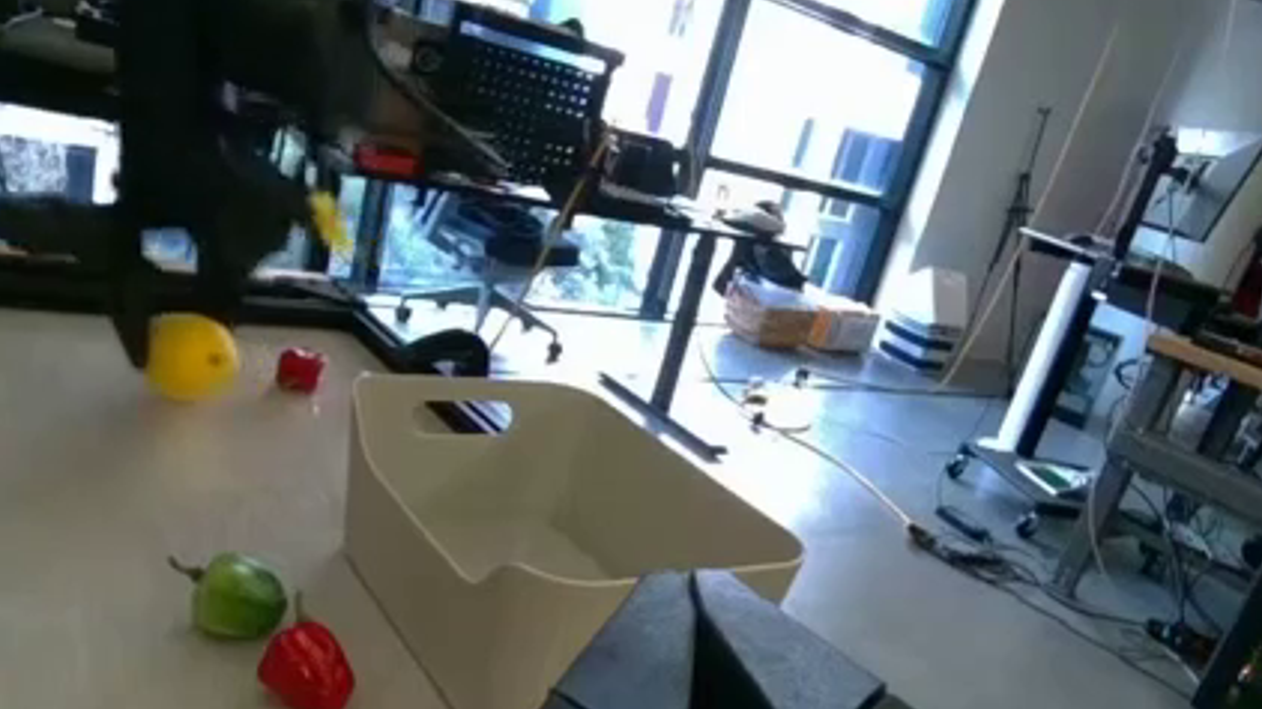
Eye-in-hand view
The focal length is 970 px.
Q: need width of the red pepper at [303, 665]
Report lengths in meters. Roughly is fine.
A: 0.03
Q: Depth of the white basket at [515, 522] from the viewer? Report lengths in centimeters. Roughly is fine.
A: 53
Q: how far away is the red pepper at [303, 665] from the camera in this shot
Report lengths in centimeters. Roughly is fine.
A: 34
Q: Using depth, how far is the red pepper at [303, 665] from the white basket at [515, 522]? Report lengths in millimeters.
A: 197
